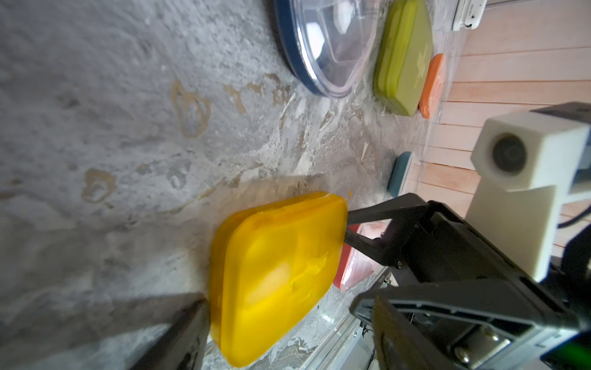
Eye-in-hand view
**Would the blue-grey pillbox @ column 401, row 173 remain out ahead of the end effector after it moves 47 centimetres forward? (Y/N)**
N

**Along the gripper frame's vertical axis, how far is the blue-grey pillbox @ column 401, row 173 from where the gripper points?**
down by 1.0 inches

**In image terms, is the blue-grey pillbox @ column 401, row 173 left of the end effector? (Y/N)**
N

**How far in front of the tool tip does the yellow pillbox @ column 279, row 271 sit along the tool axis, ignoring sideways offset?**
about 0.4 inches

